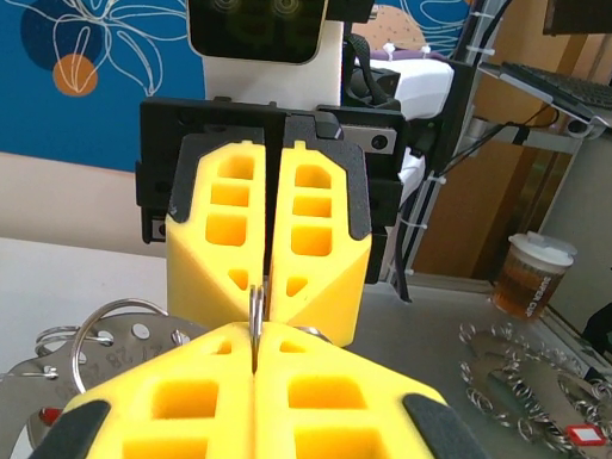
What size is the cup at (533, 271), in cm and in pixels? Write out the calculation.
True size ≈ 14.5 cm
Opposite edges: (519, 318), (545, 236)
Size in pixels = √((545 - 519)² + (318 - 236)²) = 86 px
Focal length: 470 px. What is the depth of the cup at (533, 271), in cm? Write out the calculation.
Depth = focal length × true size / size in pixels = 470 × 14.5 / 86 = 79.2 cm
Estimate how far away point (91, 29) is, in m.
0.642
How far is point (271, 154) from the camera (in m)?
0.168
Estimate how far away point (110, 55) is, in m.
0.657
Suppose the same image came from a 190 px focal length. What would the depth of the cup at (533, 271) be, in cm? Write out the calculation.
Depth = focal length × true size / size in pixels = 190 × 14.5 / 86 = 32.0 cm
